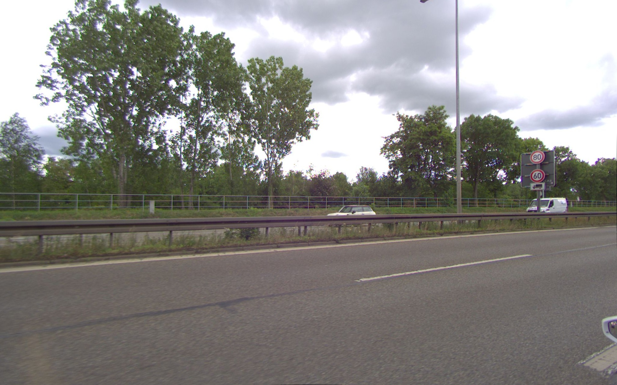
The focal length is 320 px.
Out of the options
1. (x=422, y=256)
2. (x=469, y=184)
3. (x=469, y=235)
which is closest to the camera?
(x=422, y=256)

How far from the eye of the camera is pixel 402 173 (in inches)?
1670

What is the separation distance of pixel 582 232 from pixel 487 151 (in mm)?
33244

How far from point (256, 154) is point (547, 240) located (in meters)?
31.2

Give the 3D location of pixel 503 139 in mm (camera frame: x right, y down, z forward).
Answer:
(26369, -7326, 43333)

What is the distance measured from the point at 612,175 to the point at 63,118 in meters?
101

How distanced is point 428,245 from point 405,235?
7.49 feet

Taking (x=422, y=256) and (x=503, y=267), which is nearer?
(x=503, y=267)

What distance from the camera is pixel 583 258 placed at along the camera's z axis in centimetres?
794

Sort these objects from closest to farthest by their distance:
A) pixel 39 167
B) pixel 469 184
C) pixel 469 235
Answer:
pixel 469 235, pixel 39 167, pixel 469 184

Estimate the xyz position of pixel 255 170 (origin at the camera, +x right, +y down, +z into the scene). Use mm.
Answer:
(-6437, -2716, 37026)

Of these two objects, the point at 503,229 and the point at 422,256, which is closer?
the point at 422,256

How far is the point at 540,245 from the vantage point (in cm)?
965

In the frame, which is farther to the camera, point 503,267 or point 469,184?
point 469,184

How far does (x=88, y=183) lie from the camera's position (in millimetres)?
29573

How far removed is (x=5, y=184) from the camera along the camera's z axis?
25.0 metres

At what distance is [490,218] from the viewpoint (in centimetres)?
1509

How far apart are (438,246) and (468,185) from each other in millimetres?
52161

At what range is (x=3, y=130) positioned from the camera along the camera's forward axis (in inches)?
1022

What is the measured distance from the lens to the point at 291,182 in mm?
38005

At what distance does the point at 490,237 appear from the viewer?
11.2m

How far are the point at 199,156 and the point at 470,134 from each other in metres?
38.9

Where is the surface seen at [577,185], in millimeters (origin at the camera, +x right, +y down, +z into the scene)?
(58936, -1902, 69906)
